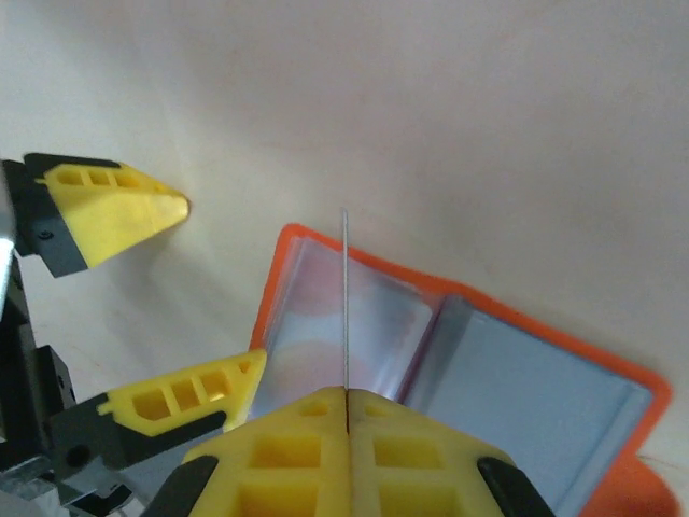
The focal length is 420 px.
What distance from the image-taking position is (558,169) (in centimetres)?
14.0

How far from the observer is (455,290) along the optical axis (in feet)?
0.53

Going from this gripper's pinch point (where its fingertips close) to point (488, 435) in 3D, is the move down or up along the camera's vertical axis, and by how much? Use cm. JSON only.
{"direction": "down", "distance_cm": 3.4}

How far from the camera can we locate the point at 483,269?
0.513ft

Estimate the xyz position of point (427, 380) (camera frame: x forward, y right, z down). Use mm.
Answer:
(170, 34, 49)

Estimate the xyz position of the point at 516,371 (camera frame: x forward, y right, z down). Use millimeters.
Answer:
(153, 63, 41)

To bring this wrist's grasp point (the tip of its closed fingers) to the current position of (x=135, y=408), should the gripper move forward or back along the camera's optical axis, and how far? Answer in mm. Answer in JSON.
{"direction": "forward", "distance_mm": 41}

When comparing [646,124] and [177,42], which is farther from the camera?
[177,42]

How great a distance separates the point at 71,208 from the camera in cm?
19.0

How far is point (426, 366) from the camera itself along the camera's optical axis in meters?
0.17

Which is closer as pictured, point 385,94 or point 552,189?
point 552,189

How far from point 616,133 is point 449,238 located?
63 millimetres

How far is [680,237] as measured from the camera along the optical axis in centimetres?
12.7

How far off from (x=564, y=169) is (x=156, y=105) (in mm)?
199

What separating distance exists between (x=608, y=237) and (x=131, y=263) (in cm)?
24.5

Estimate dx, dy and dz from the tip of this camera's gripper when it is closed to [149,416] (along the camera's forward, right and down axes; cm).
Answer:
(4.7, -6.6, 1.9)

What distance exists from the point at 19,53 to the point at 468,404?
345 mm

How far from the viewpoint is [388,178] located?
0.17 m

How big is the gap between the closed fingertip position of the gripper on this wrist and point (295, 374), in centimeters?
11.7

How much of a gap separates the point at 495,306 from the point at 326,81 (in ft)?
0.37

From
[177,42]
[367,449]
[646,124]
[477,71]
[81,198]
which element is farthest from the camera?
[177,42]

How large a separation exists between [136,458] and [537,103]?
0.552 feet

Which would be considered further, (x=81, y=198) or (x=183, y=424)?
(x=81, y=198)

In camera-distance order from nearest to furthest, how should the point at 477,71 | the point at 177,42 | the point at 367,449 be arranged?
the point at 367,449
the point at 477,71
the point at 177,42

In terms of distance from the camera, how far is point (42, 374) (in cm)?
16.6

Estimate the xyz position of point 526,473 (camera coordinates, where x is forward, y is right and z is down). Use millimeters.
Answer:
(154, 68, 79)

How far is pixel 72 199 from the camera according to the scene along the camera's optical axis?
188 millimetres
